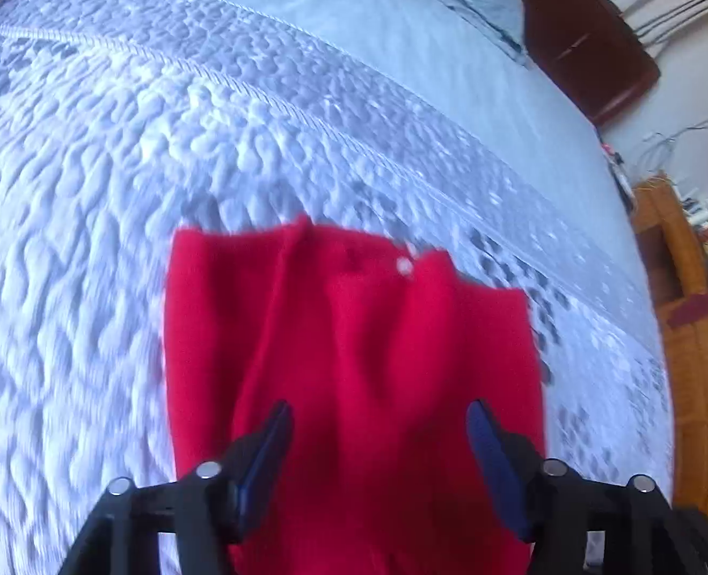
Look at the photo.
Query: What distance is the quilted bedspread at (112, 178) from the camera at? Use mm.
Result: Its depth is about 144 mm.
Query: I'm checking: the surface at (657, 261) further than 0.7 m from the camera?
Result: yes
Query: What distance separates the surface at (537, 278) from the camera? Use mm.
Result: It's roughly 353 mm from the lens.
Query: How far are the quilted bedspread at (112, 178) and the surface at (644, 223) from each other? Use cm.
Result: approx 240.4 cm
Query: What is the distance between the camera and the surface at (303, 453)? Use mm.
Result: Close to 136 mm.
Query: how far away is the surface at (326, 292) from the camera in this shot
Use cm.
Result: Its depth is about 18.0 cm.
